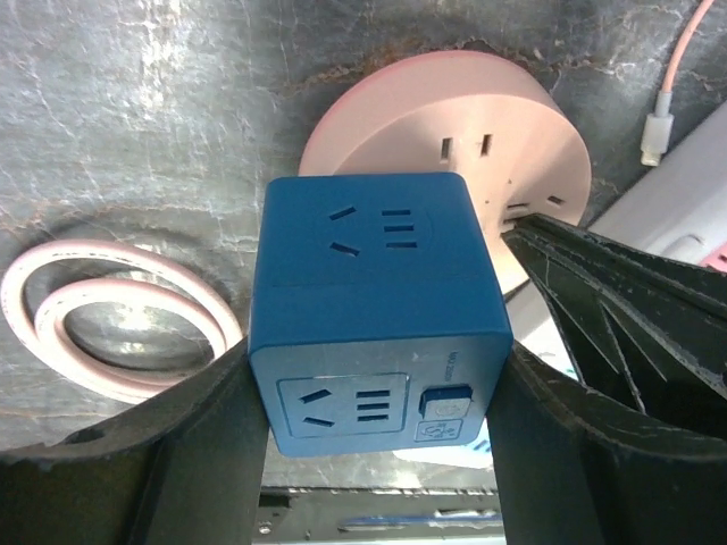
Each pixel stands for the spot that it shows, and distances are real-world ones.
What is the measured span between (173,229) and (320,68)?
88mm

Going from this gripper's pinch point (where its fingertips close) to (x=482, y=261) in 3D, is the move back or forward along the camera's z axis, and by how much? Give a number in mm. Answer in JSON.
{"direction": "back", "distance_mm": 32}

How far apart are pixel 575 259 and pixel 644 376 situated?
41 millimetres

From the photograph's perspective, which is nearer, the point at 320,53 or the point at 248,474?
the point at 248,474

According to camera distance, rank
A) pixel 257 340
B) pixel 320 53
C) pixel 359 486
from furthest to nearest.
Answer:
pixel 359 486, pixel 320 53, pixel 257 340

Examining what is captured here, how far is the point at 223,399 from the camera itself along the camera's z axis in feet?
0.306

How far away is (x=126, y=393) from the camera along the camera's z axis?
0.246 meters

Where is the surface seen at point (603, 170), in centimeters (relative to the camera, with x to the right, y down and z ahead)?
(10.0, -4.2, 19.9)

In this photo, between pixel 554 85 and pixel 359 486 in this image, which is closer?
pixel 554 85

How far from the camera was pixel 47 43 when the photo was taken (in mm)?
145

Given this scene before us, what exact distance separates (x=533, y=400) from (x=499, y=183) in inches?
3.26

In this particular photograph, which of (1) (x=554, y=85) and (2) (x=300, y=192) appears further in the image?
(1) (x=554, y=85)

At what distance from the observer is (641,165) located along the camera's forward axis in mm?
198

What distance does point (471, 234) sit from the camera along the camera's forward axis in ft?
0.407

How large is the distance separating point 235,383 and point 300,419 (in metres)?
0.028

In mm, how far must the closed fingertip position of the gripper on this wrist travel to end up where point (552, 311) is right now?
65

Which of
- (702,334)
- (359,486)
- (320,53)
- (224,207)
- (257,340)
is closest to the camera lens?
(257,340)

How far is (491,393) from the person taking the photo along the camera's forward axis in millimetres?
122

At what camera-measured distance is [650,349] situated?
0.467 ft

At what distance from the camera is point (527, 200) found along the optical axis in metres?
0.165

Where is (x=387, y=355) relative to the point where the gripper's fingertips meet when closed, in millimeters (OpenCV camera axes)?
(0, -1, -42)

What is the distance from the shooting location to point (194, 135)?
0.558 feet

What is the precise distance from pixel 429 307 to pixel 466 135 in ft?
0.198

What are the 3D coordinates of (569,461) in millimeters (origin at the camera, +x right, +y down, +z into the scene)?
(34, 31, 78)

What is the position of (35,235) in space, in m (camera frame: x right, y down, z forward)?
(-0.126, -0.014, 0.193)

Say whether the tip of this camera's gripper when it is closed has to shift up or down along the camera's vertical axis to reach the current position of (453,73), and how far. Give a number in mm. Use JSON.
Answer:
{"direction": "up", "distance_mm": 77}
